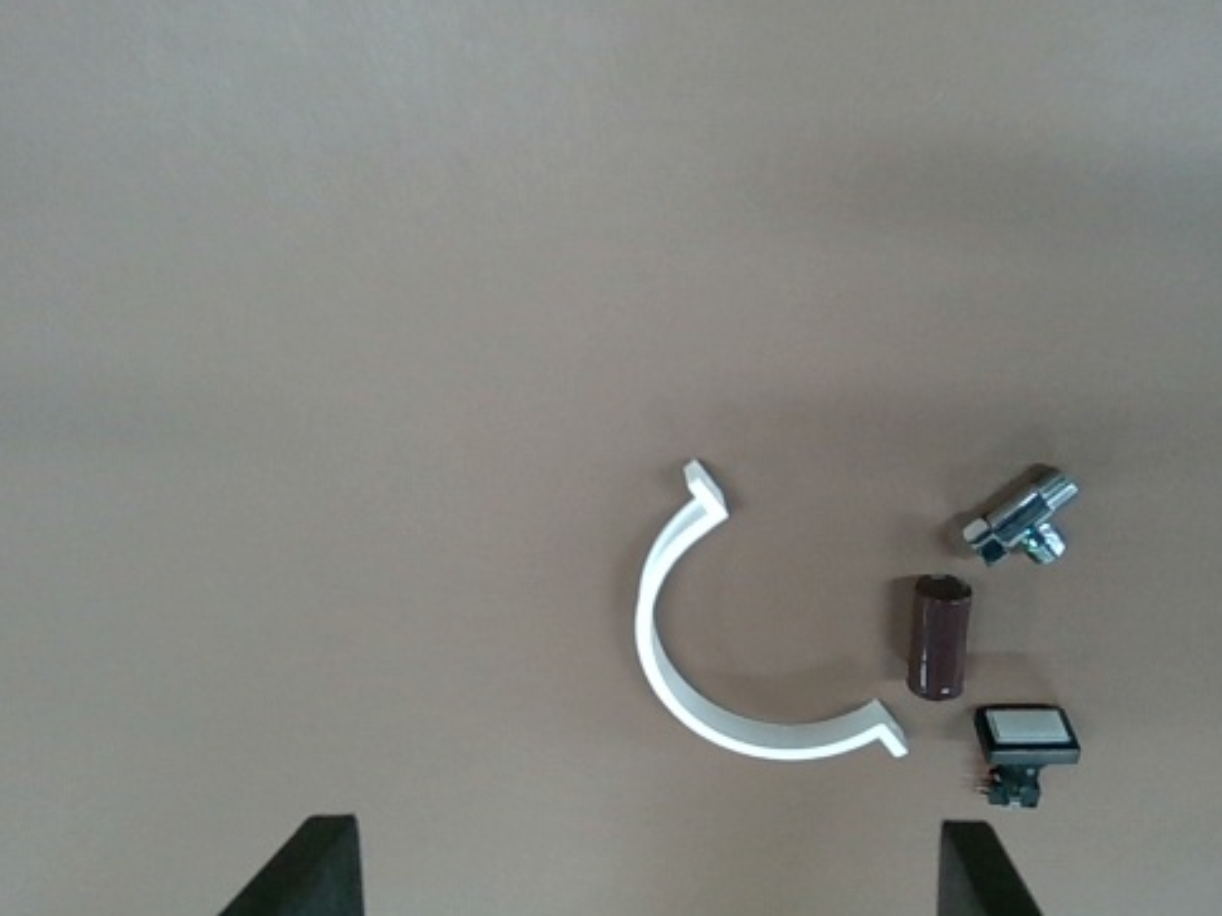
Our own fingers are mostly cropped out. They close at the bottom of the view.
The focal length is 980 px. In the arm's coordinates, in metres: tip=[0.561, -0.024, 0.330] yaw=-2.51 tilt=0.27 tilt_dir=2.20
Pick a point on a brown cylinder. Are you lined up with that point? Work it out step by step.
Brown cylinder: pixel (942, 600)
Going straight down, the gripper lands at: (689, 390)
Error right in the picture ≈ 0.126 m
Error up in the picture ≈ -0.107 m
Picture right, in the arm's axes = (cos(yaw), sin(yaw)) = (cos(-2.51), sin(-2.51)) = (-0.807, -0.590)
Picture up, in the arm's axes = (-sin(yaw), cos(yaw)) = (0.590, -0.807)
Move = error right × picture right + error up × picture up = 0.126 × (-0.807, -0.590) + (-0.107) × (0.590, -0.807) = (-0.165, 0.012) m
Target = tip + move = (0.561, -0.024) + (-0.165, 0.012) = (0.396, -0.012) m
Length of the move = √((-0.165)² + 0.012²) = 0.165 m
Lined up (within 0.02 m)? 0.165 ≥ 0.02, so no
